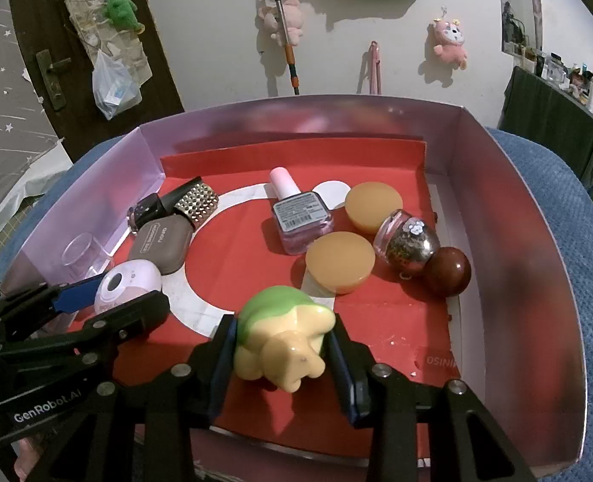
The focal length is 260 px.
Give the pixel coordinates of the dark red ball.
(448, 270)
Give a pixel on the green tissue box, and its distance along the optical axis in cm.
Can't see any green tissue box
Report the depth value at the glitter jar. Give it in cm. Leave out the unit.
13.1
